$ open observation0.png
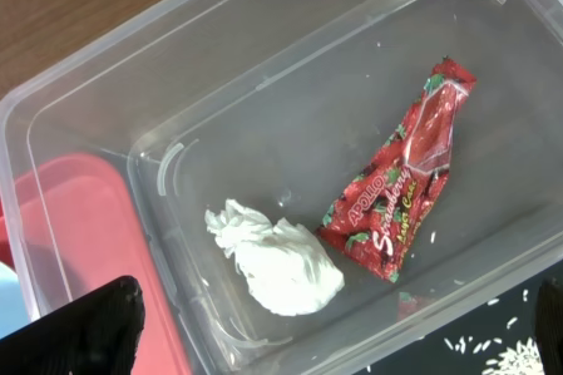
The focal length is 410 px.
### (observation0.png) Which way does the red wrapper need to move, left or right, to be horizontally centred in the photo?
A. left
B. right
A

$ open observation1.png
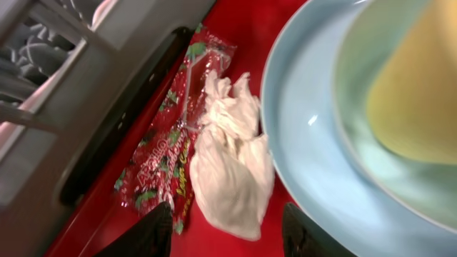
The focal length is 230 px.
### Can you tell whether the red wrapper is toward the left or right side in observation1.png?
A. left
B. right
A

